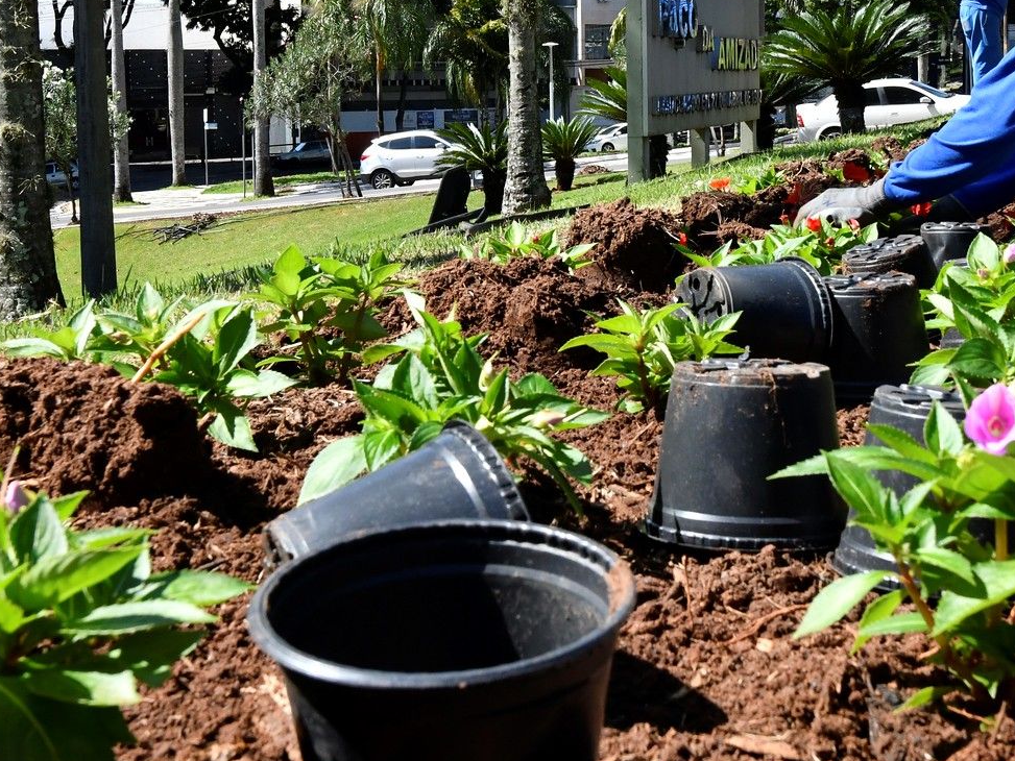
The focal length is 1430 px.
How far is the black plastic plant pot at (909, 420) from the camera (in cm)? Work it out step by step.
Edge pixels: (922, 385), (876, 571)
Physical size ≈ 30.3 cm
Size in the image = √((922 − 876)² + (571 − 385)²) = 192 px
Depth = focal length × physical size / size in the image = 1430 × 30.3 / 192 = 225.7 cm
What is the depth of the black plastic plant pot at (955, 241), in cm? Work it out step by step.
Edge pixels: (920, 229), (983, 229)
Physical size ≈ 18.8 cm
Size in the image = 983 − 920 = 63 px
Depth = focal length × physical size / size in the image = 1430 × 18.8 / 63 = 426.7 cm
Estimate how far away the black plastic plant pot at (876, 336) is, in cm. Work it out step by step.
Edge pixels: (867, 275), (867, 401)
Physical size ≈ 28.3 cm
Size in the image = 401 − 275 = 126 px
Depth = focal length × physical size / size in the image = 1430 × 28.3 / 126 = 321.2 cm
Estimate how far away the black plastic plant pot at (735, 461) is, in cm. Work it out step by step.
Edge pixels: (642, 523), (844, 523)
Physical size ≈ 31.6 cm
Size in the image = 844 − 642 = 202 px
Depth = focal length × physical size / size in the image = 1430 × 31.6 / 202 = 223.7 cm
